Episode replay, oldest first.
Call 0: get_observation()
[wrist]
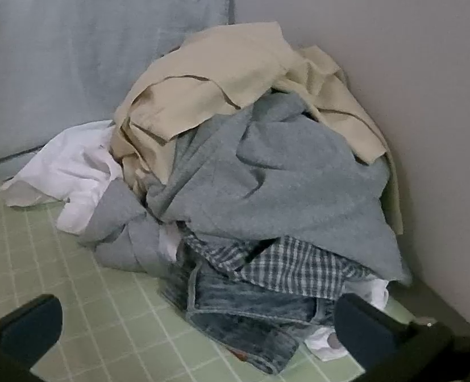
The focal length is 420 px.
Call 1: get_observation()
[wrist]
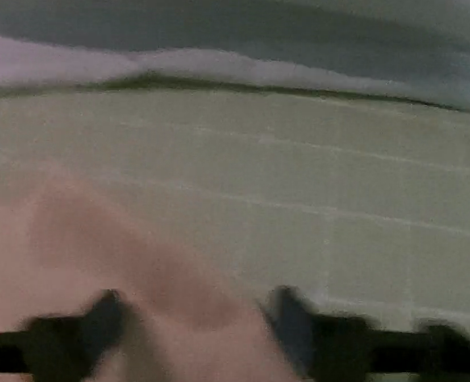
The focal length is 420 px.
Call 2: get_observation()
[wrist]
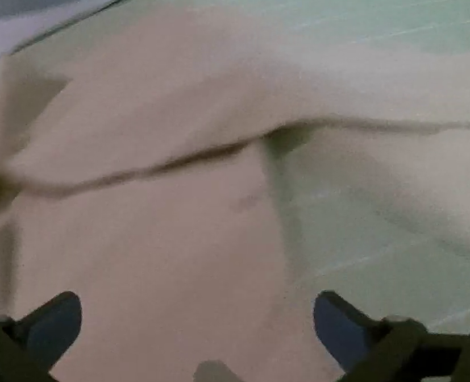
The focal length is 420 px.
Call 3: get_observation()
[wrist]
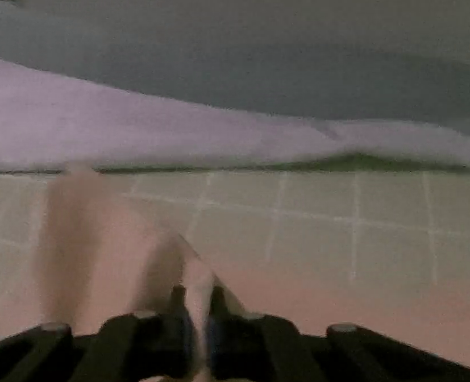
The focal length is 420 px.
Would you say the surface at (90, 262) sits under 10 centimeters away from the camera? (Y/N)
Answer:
N
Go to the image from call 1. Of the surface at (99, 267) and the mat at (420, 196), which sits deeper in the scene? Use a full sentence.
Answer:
For the surface at (99, 267) versus the mat at (420, 196), the deeper object is the mat at (420, 196).
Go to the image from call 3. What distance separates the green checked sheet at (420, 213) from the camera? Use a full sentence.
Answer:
The range from the camera to the green checked sheet at (420, 213) is 19.3 centimeters.
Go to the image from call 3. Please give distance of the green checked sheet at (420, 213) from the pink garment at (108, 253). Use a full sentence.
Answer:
The distance of the green checked sheet at (420, 213) from the pink garment at (108, 253) is about 14.5 centimeters.
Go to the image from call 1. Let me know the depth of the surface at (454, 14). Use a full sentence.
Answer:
From where the picture was taken, the surface at (454, 14) is about 20.8 centimeters away.
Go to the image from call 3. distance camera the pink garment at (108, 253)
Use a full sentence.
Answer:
Measured from the camera, the pink garment at (108, 253) is 15.3 centimeters away.
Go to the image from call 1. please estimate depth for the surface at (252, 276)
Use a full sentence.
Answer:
The surface at (252, 276) lies at roughly 16.7 centimeters from the camera.
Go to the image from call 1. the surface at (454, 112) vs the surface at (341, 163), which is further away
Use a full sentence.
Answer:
Seen from the camera, of the surface at (454, 112) and the surface at (341, 163) the further one is the surface at (454, 112).
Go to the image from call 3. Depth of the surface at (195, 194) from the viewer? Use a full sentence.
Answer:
As far as I can tell, the surface at (195, 194) is 21.5 centimeters from the camera.
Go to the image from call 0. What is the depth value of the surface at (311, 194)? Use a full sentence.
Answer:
The camera is separated from the surface at (311, 194) by 38.8 centimeters.
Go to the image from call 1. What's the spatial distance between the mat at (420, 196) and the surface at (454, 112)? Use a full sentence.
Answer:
The Euclidean distance from the mat at (420, 196) to the surface at (454, 112) measures 8.9 centimeters.
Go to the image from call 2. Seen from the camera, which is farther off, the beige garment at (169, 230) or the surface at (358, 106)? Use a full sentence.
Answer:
Depth comparison of the beige garment at (169, 230) and the surface at (358, 106): the farther is the surface at (358, 106).
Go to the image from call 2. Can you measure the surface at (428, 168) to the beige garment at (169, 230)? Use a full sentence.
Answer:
The estimated distance from the beige garment at (169, 230) to the surface at (428, 168) is 16.0 centimeters.
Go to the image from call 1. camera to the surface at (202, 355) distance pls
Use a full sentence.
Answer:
From the lens, the surface at (202, 355) is about 12.7 centimeters away.
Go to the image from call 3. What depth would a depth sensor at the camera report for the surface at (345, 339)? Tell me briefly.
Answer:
The scene depth at the surface at (345, 339) is 8.2 centimeters.
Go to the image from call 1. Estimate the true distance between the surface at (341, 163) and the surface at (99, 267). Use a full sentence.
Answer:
Going straight from the surface at (341, 163) to the surface at (99, 267) covers 13.2 centimeters.
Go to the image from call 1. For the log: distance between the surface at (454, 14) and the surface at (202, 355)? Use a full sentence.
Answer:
A string stretched from the surface at (454, 14) to the surface at (202, 355) would measure 22.3 centimeters.
